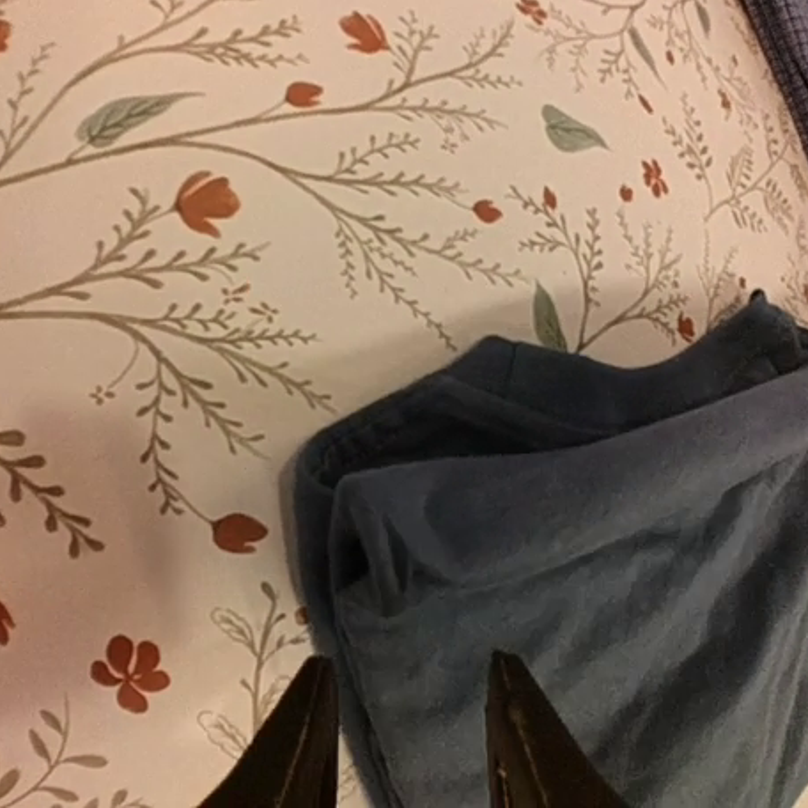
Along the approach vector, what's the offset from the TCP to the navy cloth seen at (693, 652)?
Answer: Around 4.6 cm to go.
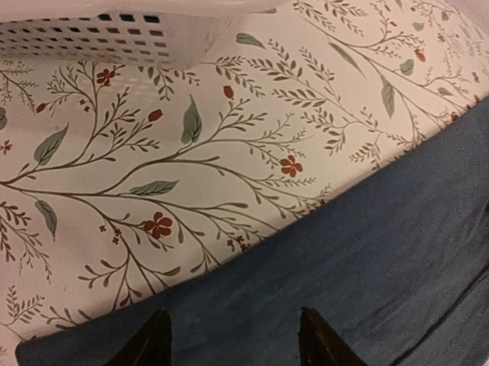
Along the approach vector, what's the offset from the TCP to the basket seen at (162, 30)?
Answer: Around 6.1 cm to go.
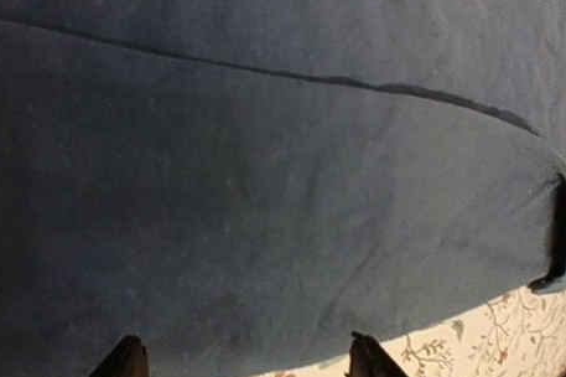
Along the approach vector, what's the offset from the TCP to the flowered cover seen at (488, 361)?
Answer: Around 10.4 cm to go.
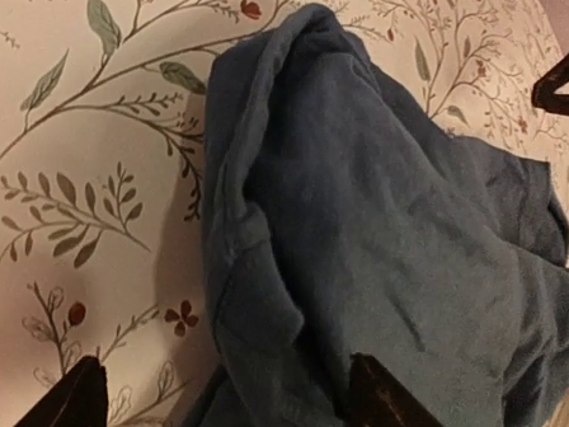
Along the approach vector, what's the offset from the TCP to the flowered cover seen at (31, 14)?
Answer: Around 9.5 cm to go.
